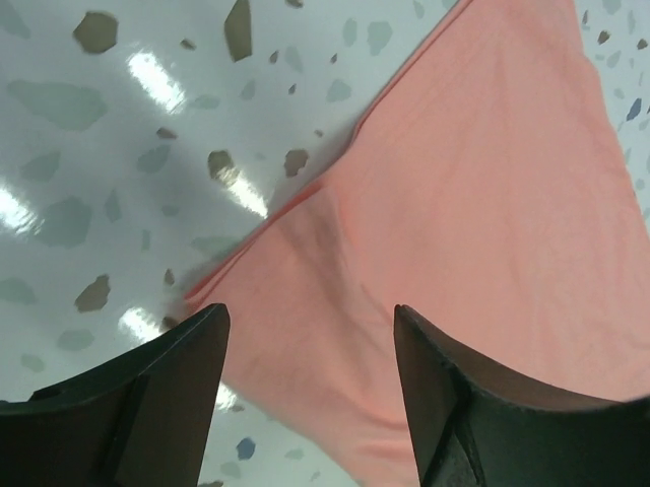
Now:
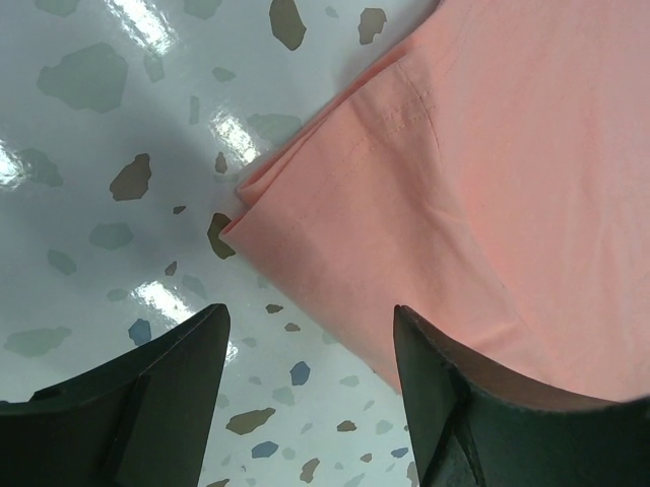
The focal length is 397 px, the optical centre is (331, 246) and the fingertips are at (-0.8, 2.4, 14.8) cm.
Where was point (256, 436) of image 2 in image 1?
out of view
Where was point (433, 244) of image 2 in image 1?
[354, 339]
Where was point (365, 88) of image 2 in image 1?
[287, 216]
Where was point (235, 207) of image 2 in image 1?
[181, 310]
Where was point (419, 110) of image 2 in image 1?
[329, 236]
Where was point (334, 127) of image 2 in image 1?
[265, 244]
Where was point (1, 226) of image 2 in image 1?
out of view
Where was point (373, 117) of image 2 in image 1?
[294, 238]
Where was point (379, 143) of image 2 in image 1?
[303, 257]
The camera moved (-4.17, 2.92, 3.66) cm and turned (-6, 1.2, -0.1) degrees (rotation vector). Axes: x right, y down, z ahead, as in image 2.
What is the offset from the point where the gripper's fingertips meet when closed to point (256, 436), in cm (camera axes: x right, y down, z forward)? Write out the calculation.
Match in image 1: out of view, so can't triangulate
Estimated depth ≈ 21.9 cm
Right of the camera = (x − centre x) × depth ÷ focal length = (256 − 331) × 21.9 ÷ 397 = -4.1 cm
Down from the camera = (y − centre y) × depth ÷ focal length = (436 − 246) × 21.9 ÷ 397 = 10.5 cm
Offset = (right, down, depth) − fingertips = (-4.1, 10.5, 21.9) − (-0.8, 2.4, 14.8) = (-3.3, 8.1, 7.1) cm
Between the fingers? no
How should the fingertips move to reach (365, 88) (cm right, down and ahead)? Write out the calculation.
Match in image 1: (287, 216)
Lens distortion: small
Without the rotation = (287, 216) rotated by (6, -1.2, 0.1) degrees = (278, 173)
Parallax in x = 278 − 365 = -87 px
Pixels from centre = 278 − 331 = -53 px
Depth = (focal length × move right − pixels from centre × move ahead) ÷ parallax = (397 × (-4.17) − (-53) × 3.66) ÷ (-87) = (-1655.49 − (-193.98)) ÷ (-87) = -1461.51 ÷ (-87) = 16.8 cm
Right of the camera = (x − centre x) × depth ÷ focal length = (365 − 331) × 16.8 ÷ 397 = 1.4 cm
Down from the camera = (y − centre y) × depth ÷ focal length = (88 − 246) × 16.8 ÷ 397 = -6.7 cm
Offset = (right, down, depth) − fingertips = (1.4, -6.7, 16.8) − (-0.8, 2.4, 14.8) = (2.2, -9.1, 2.0) cm
Between the fingers? no
